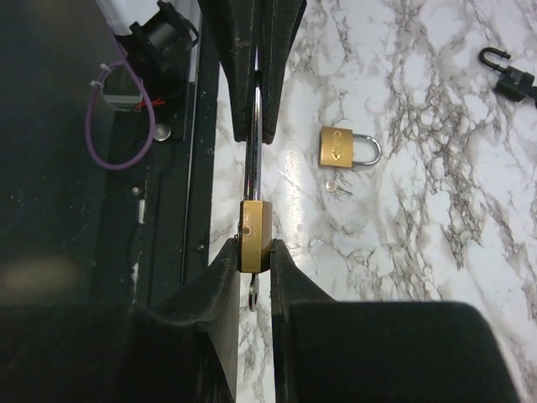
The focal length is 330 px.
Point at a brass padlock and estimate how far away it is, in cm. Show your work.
Pixel: (336, 140)
Edges: (349, 167), (352, 132)
Size in the image = sqrt((352 - 349)^2 + (167 - 132)^2) = 35 px
Real size ≈ 5.8 cm
Distance from the camera = focal length * real size / size in the image = 330 * 5.8 / 35 = 54.7 cm
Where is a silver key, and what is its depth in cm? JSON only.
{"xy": [332, 186], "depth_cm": 52.0}
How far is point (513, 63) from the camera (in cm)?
60.9
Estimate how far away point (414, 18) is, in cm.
62.3
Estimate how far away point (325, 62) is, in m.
0.583
